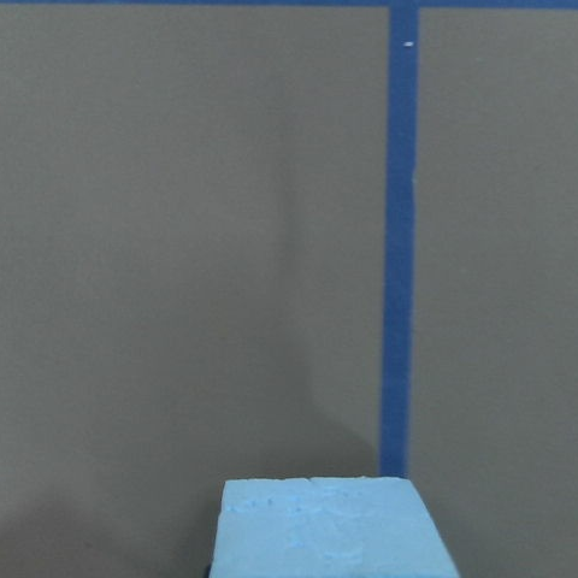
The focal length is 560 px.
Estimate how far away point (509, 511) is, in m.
0.20
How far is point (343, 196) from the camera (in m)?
0.19
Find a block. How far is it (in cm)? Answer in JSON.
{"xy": [318, 526], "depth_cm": 14.6}
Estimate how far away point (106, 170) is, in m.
0.19
